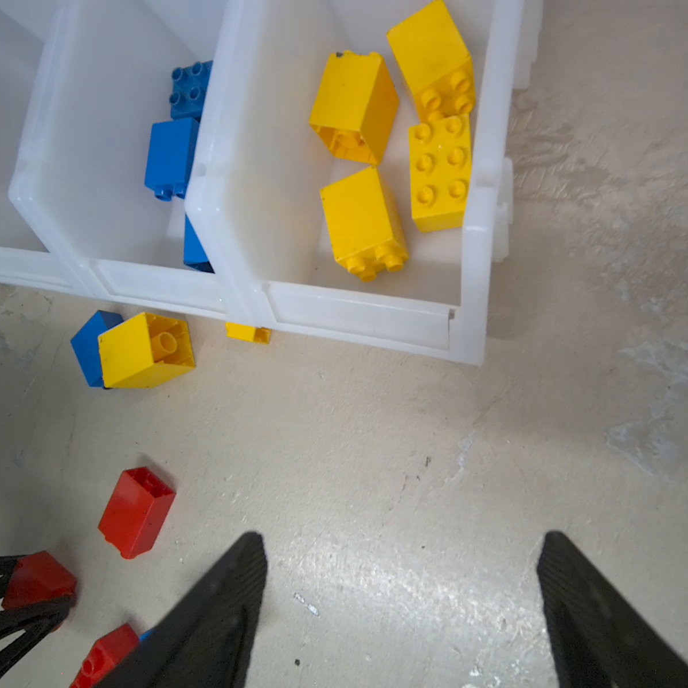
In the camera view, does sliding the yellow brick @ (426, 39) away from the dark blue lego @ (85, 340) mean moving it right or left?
Right
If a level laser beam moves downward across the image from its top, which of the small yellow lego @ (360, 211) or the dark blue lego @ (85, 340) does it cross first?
The small yellow lego
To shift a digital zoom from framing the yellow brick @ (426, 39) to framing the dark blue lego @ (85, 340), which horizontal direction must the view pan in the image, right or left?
Left
